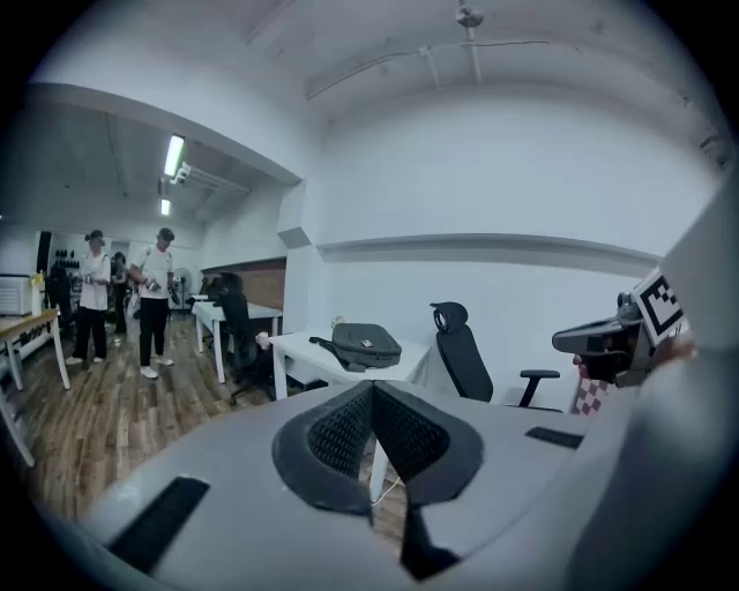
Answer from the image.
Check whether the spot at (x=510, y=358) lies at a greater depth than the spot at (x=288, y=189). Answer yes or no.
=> no
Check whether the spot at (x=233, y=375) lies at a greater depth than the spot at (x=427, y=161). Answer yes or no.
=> yes
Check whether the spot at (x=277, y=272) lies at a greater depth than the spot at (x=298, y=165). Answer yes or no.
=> yes
